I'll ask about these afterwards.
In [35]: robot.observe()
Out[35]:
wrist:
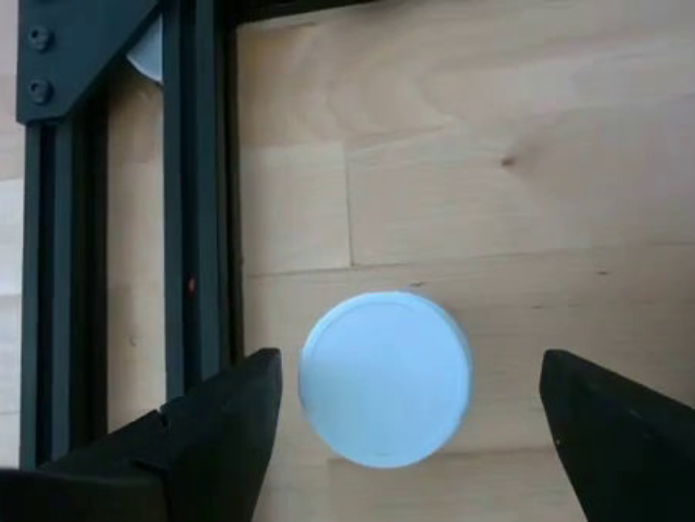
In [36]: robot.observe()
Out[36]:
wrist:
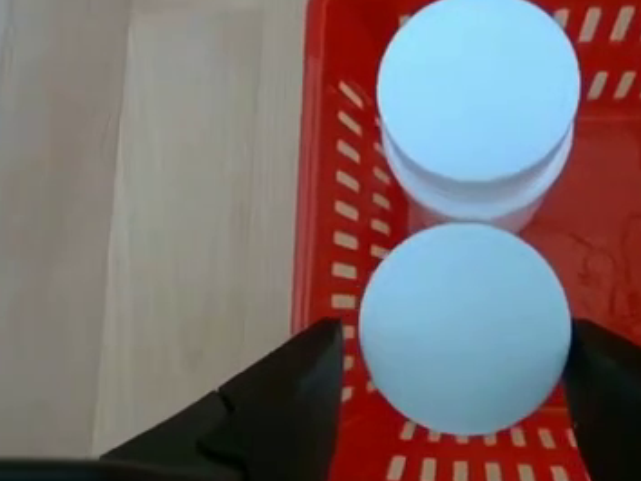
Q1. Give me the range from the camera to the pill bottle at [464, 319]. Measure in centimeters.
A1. 9.1 centimetres, roughly.

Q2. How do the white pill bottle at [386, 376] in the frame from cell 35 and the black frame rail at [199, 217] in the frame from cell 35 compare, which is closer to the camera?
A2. The nearer one is the white pill bottle.

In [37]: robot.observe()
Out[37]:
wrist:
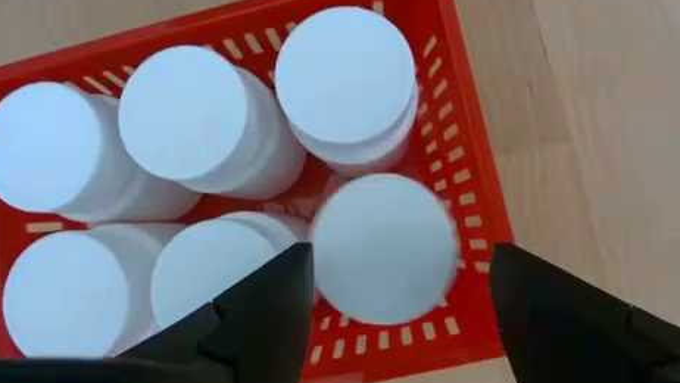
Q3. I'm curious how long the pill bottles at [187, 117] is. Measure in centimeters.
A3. Probably 5.7 centimetres.

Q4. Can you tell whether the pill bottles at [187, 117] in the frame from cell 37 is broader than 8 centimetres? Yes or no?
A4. No.

